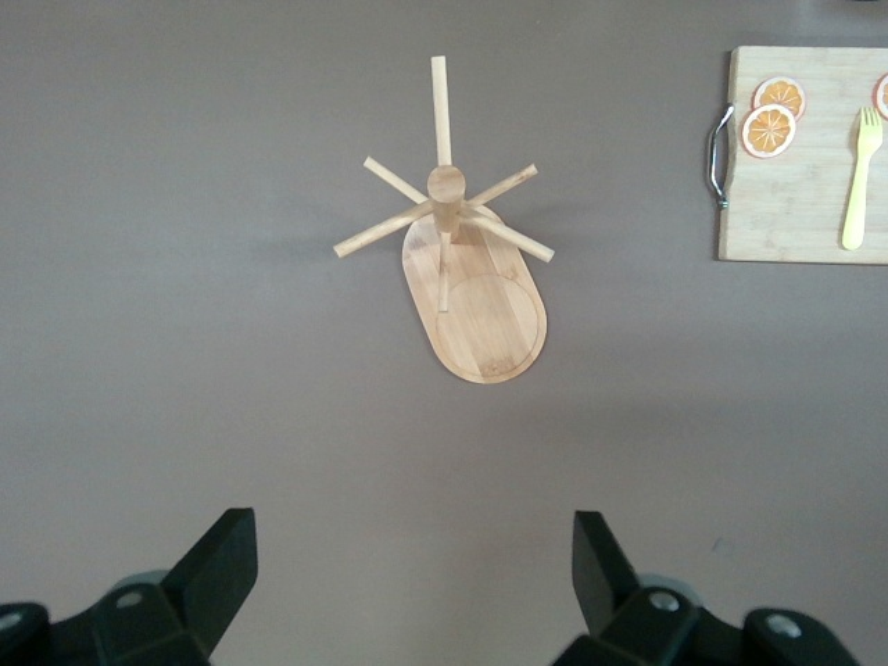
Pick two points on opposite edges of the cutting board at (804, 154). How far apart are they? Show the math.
Physical span: about 23.8 cm
Edges: (803, 261), (807, 47)
Apparent span = sqrt((807 - 803)^2 + (261 - 47)^2) = 214 px
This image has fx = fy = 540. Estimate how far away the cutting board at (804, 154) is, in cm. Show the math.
Distance from the camera = focal length * physical span / apparent span = 540 * 23.8 / 214 = 60.1 cm
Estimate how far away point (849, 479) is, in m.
0.659
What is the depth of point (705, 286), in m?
0.638
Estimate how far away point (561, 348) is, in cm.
64.3
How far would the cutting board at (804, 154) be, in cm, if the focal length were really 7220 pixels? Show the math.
Distance from the camera = focal length * physical span / apparent span = 7220 * 23.8 / 214 = 803.0 cm
